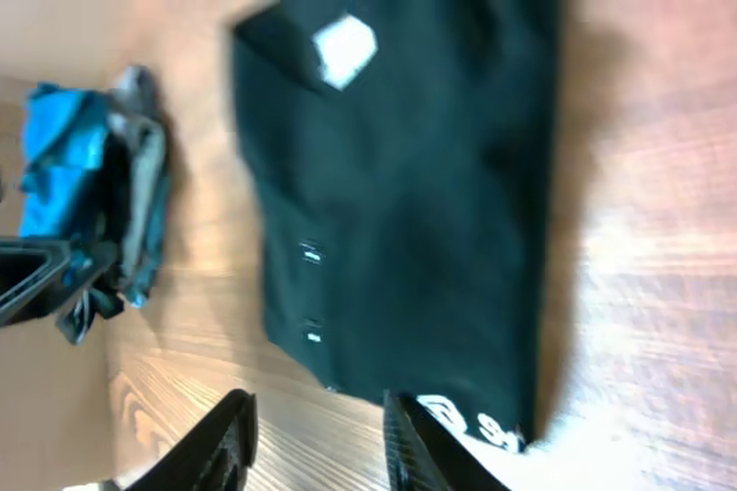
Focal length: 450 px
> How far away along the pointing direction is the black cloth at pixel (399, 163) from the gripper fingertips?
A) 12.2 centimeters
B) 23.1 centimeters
A) 12.2 centimeters
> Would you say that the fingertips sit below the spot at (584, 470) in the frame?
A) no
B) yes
A) no
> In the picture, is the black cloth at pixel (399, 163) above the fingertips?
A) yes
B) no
A) yes
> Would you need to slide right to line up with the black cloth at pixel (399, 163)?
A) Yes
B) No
A) Yes
